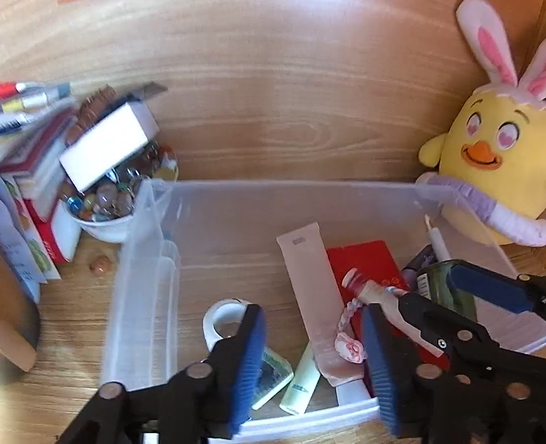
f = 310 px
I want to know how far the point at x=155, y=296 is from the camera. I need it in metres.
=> It's about 0.197 m away.
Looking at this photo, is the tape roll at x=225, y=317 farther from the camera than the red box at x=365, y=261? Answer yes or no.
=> No
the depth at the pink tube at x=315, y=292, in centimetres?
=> Roughly 20.5 cm from the viewpoint.
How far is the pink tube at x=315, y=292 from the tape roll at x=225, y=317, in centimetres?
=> approx 6.3 cm
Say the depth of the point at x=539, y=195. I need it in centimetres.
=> Estimated at 21.1 cm.
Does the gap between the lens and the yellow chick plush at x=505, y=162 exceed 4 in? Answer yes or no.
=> Yes
